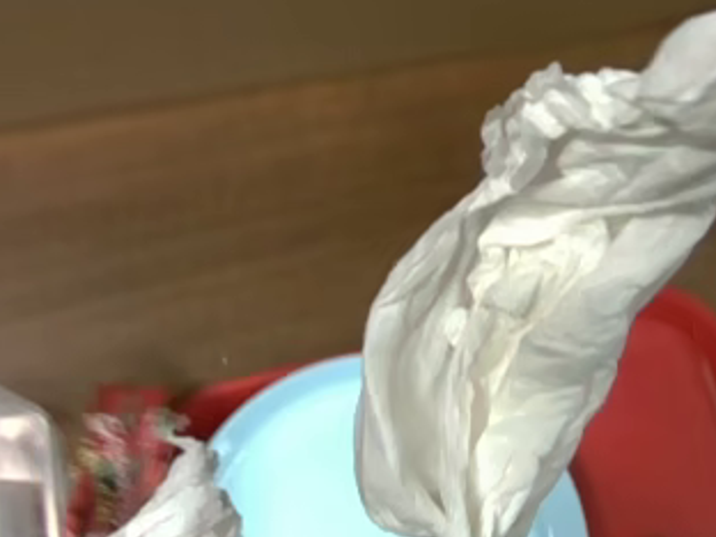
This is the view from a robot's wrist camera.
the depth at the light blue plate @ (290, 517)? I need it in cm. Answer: 33.9 centimeters
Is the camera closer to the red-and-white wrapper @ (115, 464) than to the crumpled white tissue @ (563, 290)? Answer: no
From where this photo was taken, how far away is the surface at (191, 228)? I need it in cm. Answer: 39.7 centimeters
